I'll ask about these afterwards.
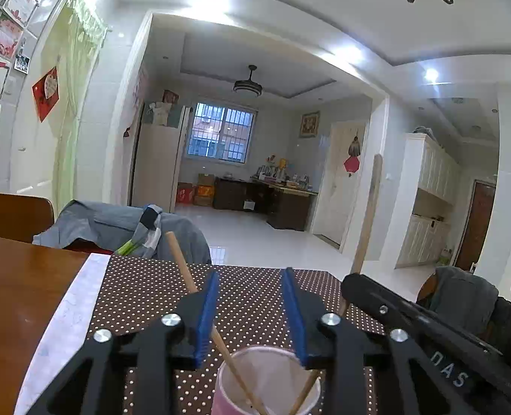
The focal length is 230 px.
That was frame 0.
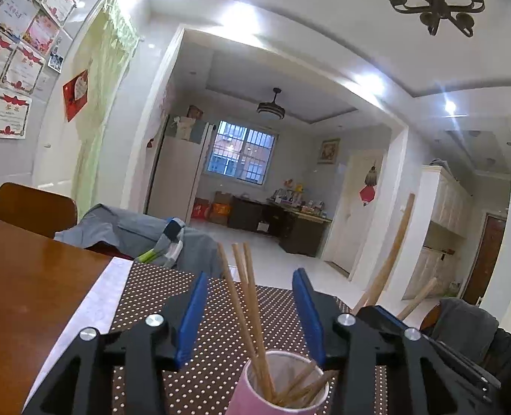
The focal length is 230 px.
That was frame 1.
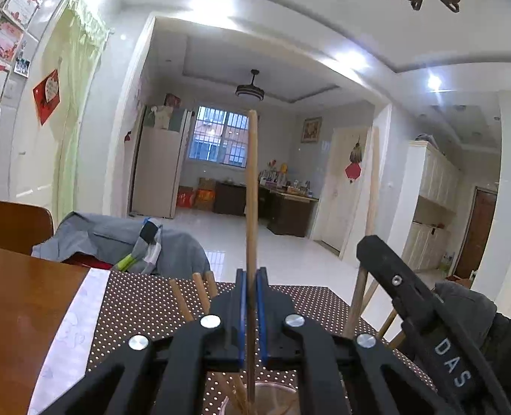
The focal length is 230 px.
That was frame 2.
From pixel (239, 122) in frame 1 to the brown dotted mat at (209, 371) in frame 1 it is 490 cm.
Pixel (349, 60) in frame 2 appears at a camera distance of 212 cm.
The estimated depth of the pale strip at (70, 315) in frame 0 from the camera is 24 cm.
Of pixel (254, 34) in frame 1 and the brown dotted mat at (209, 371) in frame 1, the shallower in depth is the brown dotted mat at (209, 371) in frame 1.
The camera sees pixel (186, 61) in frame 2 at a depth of 314 cm.
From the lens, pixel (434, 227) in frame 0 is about 301 cm away.
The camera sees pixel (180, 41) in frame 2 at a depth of 238 cm.
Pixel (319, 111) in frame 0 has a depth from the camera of 410 cm.
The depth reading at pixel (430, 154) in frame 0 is 259 cm.
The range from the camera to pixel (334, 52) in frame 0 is 214 cm.
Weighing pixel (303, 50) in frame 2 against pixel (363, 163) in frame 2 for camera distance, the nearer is pixel (303, 50) in frame 2.
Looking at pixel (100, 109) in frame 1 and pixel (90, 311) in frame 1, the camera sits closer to pixel (90, 311) in frame 1.
